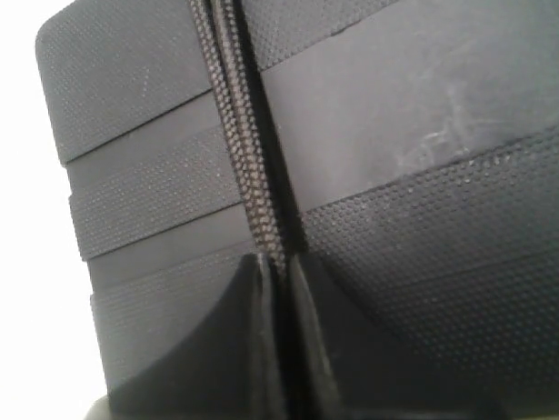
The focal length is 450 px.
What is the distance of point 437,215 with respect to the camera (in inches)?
4.64

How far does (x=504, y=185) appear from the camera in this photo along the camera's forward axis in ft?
0.362

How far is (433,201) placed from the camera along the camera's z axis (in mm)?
118

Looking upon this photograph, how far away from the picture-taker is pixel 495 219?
0.366 feet
